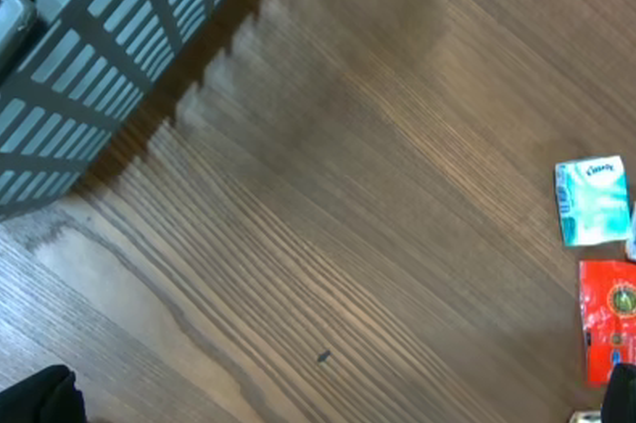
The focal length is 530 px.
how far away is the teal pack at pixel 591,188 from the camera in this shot 438 millimeters
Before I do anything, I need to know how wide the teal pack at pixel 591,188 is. 55 millimeters
